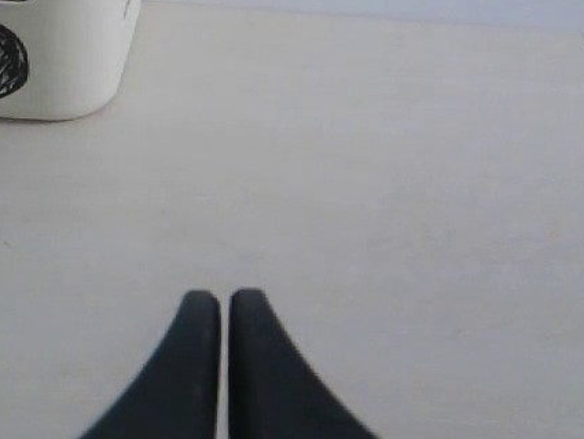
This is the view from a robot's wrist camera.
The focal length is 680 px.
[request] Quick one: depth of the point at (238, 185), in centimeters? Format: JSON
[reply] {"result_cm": 43.3}
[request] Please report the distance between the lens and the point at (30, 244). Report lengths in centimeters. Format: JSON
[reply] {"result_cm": 37.0}
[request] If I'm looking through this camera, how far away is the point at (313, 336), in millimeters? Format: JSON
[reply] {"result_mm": 348}
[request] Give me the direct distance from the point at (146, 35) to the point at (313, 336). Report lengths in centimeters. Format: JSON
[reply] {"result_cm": 34.9}
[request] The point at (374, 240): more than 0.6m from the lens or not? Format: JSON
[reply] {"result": false}
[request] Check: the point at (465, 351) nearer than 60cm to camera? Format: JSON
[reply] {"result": true}
